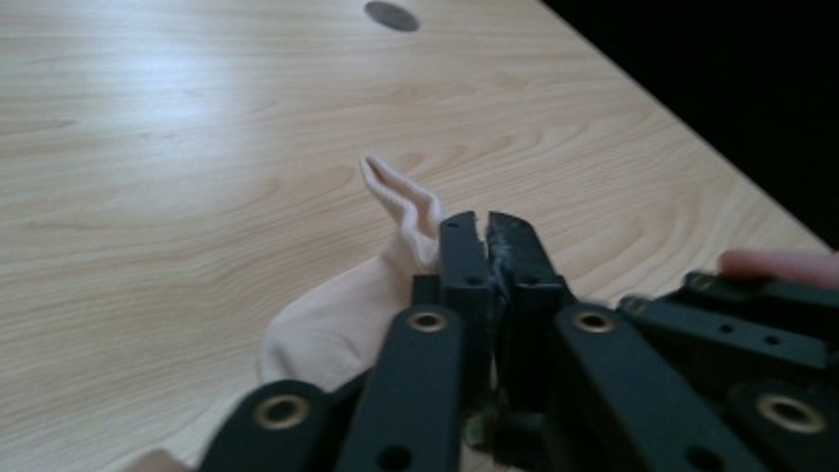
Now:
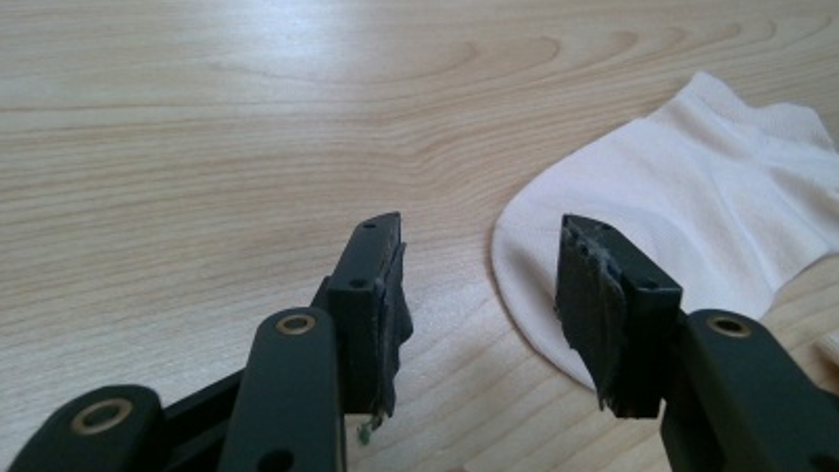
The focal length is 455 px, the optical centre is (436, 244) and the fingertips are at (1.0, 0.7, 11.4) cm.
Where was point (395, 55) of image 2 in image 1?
[204, 197]
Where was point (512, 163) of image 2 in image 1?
[300, 278]
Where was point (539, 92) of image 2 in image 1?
[331, 214]
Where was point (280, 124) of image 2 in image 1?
[91, 269]
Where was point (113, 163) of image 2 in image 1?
out of view
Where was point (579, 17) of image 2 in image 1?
[374, 145]
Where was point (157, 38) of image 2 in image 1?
out of view
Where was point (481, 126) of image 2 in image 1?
[275, 250]
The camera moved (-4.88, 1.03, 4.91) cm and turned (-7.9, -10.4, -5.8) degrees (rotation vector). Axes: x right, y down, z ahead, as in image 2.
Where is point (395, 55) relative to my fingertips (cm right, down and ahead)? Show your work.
Match in image 1: (204, 197)
Lens distortion: small
With the camera's turn undone = (204, 197) rotated by (7.9, 10.4, 5.8) degrees = (304, 119)
Shift in x = 304 - 395 = -91 px
Pixels from centre = 304 - 436 = -132 px
Depth = (focal length * move right - pixels from centre * move ahead) / shift = (455 * (-4.88) - (-132) * 4.91) / (-91) = (-2220.4 - (-648.12)) / (-91) = -1572.28 / (-91) = 17.3 cm
Right of the camera = (x - centre x) * depth / focal length = (395 - 436) * 17.3 / 455 = -1.6 cm
Down from the camera = (y - centre y) * depth / focal length = (55 - 244) * 17.3 / 455 = -7.2 cm
Offset = (right, down, depth) - fingertips = (-1.6, -7.2, 17.3) - (1.0, 0.7, 11.4) = (-2.6, -7.9, 5.9) cm
If I closed now, would that point be between the fingertips? no
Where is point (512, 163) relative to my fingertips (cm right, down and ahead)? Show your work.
Match in image 1: (300, 278)
Lens distortion: small
With the camera's turn undone = (300, 278) rotated by (7.9, 10.4, 5.8) degrees = (387, 206)
Shift in x = 387 - 512 = -125 px
Pixels from centre = 387 - 436 = -49 px
Depth = (focal length * move right - pixels from centre * move ahead) / shift = (455 * (-4.88) - (-49) * 4.91) / (-125) = (-2220.4 - (-240.59)) / (-125) = -1979.81 / (-125) = 15.8 cm
Right of the camera = (x - centre x) * depth / focal length = (512 - 436) * 15.8 / 455 = 2.6 cm
Down from the camera = (y - centre y) * depth / focal length = (163 - 244) * 15.8 / 455 = -2.8 cm
Offset = (right, down, depth) - fingertips = (2.6, -2.8, 15.8) - (1.0, 0.7, 11.4) = (1.6, -3.5, 4.4) cm
If I closed now, would that point be between the fingertips? no
